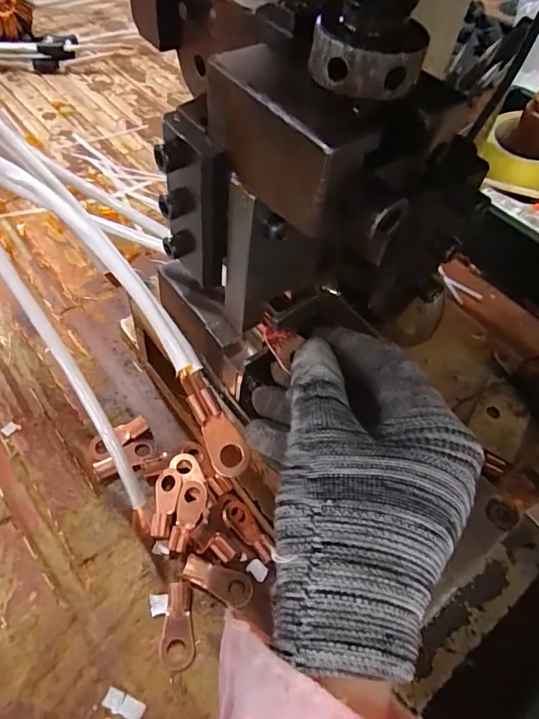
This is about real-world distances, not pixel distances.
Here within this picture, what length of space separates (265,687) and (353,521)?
5.1cm

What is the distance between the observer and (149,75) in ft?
2.06

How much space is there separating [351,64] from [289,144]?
2.4 centimetres

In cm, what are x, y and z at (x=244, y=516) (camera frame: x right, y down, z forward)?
(-1.6, 10.0, 30.9)

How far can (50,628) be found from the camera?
264 millimetres

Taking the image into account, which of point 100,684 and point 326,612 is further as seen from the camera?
point 100,684

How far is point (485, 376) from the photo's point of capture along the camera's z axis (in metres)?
0.37

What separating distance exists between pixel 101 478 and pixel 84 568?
0.06m

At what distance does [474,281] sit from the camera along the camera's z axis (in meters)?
0.46

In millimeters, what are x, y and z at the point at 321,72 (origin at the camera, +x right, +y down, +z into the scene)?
(13, -73, 122)

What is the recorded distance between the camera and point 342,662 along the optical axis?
0.438ft

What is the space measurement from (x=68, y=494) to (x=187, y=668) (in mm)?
125

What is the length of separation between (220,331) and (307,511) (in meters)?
0.11

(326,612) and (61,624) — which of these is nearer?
(326,612)

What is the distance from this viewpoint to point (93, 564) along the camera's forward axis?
11.22 inches

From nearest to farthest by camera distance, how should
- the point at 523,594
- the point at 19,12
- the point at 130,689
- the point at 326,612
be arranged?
the point at 326,612, the point at 130,689, the point at 523,594, the point at 19,12

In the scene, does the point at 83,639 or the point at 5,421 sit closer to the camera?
the point at 83,639

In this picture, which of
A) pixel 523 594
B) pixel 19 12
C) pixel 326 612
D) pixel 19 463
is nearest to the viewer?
pixel 326 612

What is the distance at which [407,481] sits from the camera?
156 mm

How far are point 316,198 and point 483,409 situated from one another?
28.0cm

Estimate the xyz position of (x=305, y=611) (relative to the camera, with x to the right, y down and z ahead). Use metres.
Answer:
(0.010, 0.074, 0.142)

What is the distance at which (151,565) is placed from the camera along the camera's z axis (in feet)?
0.95

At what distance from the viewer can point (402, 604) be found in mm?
145
